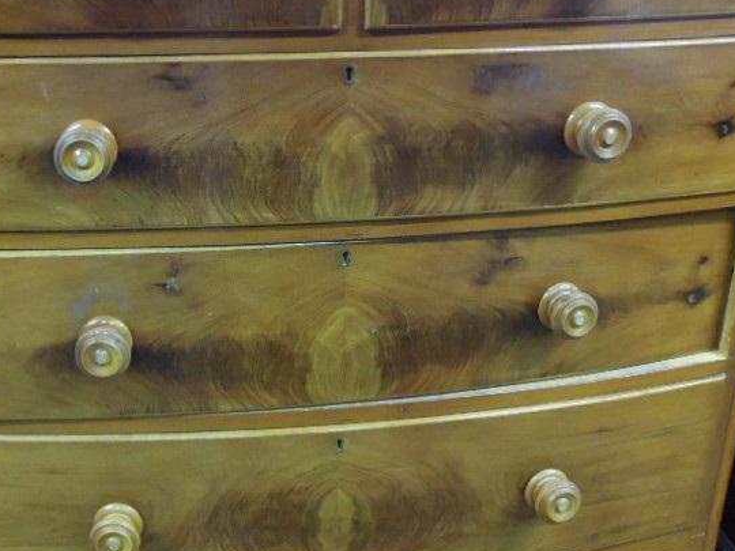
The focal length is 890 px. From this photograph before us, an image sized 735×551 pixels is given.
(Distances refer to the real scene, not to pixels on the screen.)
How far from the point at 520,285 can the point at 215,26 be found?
377 millimetres

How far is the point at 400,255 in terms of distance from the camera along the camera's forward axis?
2.71ft

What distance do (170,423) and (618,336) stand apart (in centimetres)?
45

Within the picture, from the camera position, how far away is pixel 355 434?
0.88 meters

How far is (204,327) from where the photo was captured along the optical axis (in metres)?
0.80

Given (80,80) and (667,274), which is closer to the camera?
(80,80)

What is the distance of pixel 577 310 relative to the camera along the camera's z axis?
86cm

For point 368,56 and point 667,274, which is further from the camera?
point 667,274

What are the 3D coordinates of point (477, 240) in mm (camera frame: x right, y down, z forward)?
(99, -33, 846)

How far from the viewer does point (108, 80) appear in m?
0.71

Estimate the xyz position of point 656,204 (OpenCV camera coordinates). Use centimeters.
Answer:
(27, -7, 89)

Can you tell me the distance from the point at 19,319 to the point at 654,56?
1.99ft

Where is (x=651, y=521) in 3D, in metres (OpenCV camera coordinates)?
(0.31, 0.27, 1.04)

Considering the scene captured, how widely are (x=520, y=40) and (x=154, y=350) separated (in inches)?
16.6

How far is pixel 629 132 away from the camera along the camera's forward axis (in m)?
0.81

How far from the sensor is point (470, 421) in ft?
2.99

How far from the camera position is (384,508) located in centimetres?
92

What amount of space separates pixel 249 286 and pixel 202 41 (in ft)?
0.72

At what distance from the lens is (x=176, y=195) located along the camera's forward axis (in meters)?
0.75

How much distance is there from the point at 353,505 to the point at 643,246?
38 centimetres
